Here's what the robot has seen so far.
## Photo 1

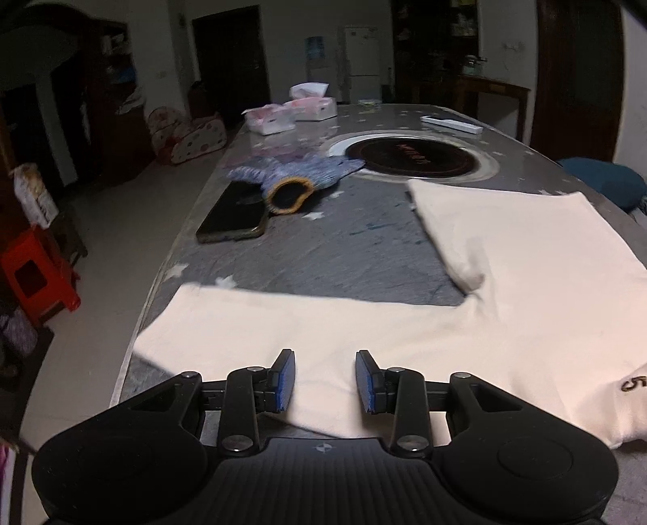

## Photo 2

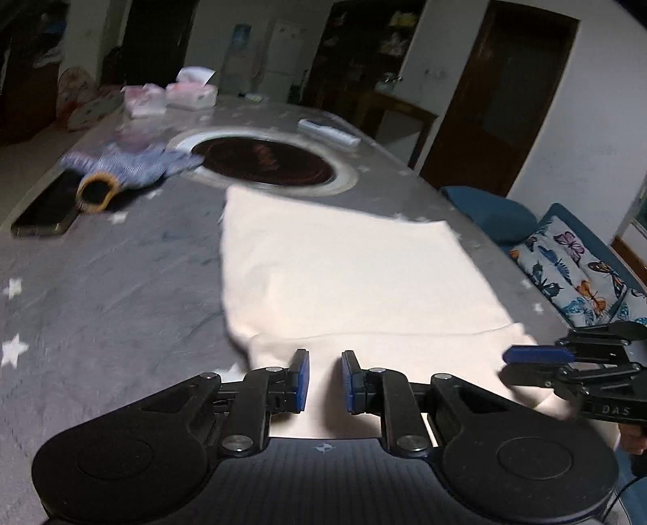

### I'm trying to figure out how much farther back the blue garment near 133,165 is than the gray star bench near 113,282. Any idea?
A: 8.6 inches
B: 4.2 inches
B

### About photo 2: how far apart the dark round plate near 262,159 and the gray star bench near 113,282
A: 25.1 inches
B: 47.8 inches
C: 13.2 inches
C

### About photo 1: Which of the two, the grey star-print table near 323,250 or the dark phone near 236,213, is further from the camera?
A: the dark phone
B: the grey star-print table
A

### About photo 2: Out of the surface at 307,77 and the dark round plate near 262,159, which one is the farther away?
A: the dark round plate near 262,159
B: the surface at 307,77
B

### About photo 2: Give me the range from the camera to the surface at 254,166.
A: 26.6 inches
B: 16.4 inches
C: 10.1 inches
B

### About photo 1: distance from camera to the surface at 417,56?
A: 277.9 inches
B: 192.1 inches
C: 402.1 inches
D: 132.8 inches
D

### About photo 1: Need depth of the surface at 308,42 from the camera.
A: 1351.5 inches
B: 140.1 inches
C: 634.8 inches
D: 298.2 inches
B

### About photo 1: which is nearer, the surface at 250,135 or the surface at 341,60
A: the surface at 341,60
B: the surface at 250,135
B

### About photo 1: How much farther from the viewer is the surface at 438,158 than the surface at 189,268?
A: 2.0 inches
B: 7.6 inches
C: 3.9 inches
B

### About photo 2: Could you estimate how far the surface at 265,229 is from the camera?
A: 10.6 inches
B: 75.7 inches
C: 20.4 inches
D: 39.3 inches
A

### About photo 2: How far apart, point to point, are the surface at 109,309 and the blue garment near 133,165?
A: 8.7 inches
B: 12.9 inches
A

